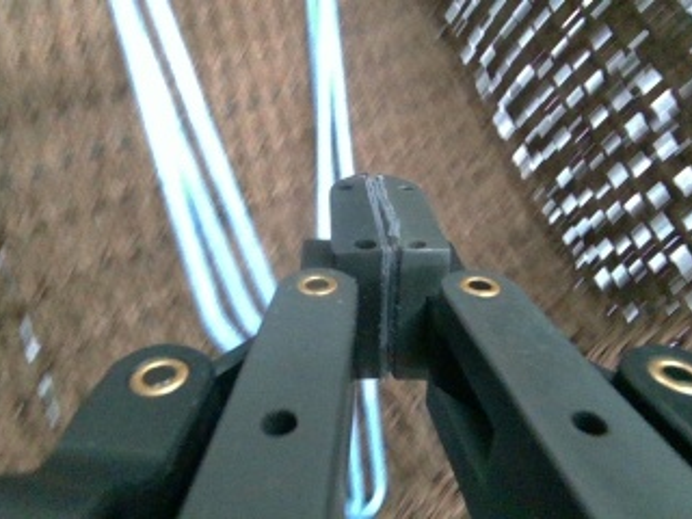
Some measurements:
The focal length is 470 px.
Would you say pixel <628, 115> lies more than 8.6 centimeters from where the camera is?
Yes.
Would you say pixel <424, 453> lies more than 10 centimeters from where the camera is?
Yes.
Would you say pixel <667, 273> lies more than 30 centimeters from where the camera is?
No.
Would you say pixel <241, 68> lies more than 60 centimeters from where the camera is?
No.
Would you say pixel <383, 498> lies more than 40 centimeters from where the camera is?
No.
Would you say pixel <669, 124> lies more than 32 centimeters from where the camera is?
No.
